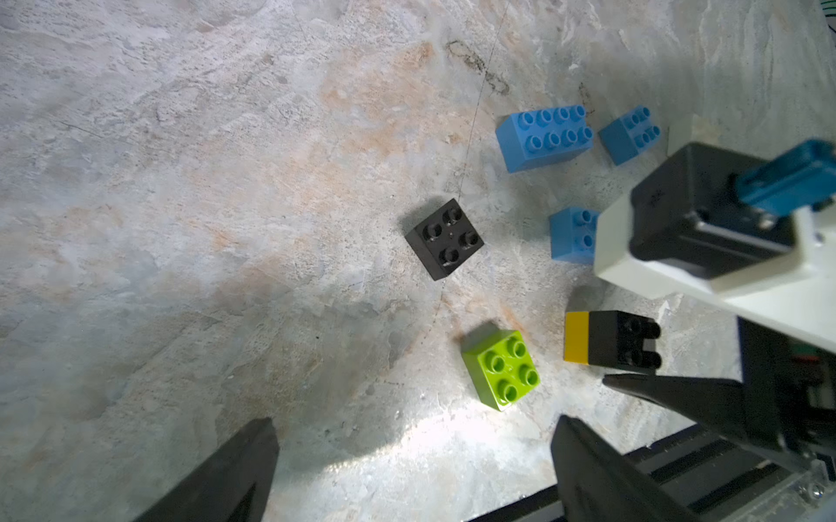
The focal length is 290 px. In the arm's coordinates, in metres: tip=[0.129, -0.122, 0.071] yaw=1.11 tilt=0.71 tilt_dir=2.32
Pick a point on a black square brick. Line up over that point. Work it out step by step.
Black square brick: at (445, 237)
Going straight down, the gripper lands at: (375, 388)
Offset right in the picture ≈ 0.035 m
Offset up in the picture ≈ 0.078 m
Picture right, in the arm's axes = (cos(yaw), sin(yaw)) = (cos(1.11), sin(1.11)) = (0.445, 0.896)
Picture up, in the arm's axes = (-sin(yaw), cos(yaw)) = (-0.896, 0.445)
Move = offset right × picture right + offset up × picture up = 0.035 × (0.445, 0.896) + 0.078 × (-0.896, 0.445) = (-0.054, 0.066) m
Goal = tip + move = (0.129, -0.122) + (-0.054, 0.066) = (0.075, -0.056) m
Distance to move = √((-0.054)² + 0.066²) = 0.085 m
Already lined up (within 0.02 m)? 0.085 ≥ 0.02, so no
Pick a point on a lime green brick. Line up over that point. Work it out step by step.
Lime green brick: at (500, 368)
Going straight down, the gripper lands at: (375, 388)
Offset right in the picture ≈ 0.064 m
Offset up in the picture ≈ 0.011 m
Picture right, in the arm's axes = (cos(yaw), sin(yaw)) = (cos(1.11), sin(1.11)) = (0.445, 0.896)
Picture up, in the arm's axes = (-sin(yaw), cos(yaw)) = (-0.896, 0.445)
Move = offset right × picture right + offset up × picture up = 0.064 × (0.445, 0.896) + 0.011 × (-0.896, 0.445) = (0.019, 0.062) m
Goal = tip + move = (0.129, -0.122) + (0.019, 0.062) = (0.148, -0.060) m
Distance to move = √(0.019² + 0.062²) = 0.065 m
Already lined up (within 0.02 m)? 0.065 ≥ 0.02, so no
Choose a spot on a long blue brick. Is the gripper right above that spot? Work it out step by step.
Long blue brick: at (544, 135)
Going straight down, the gripper lands at: (375, 388)
Offset right in the picture ≈ 0.110 m
Offset up in the picture ≈ 0.152 m
Picture right, in the arm's axes = (cos(yaw), sin(yaw)) = (cos(1.11), sin(1.11)) = (0.445, 0.896)
Picture up, in the arm's axes = (-sin(yaw), cos(yaw)) = (-0.896, 0.445)
Move = offset right × picture right + offset up × picture up = 0.110 × (0.445, 0.896) + 0.152 × (-0.896, 0.445) = (-0.087, 0.166) m
Goal = tip + move = (0.129, -0.122) + (-0.087, 0.166) = (0.042, 0.044) m
Distance to move = √((-0.087)² + 0.166²) = 0.187 m
Lined up (within 0.02 m)? 0.187 ≥ 0.02, so no
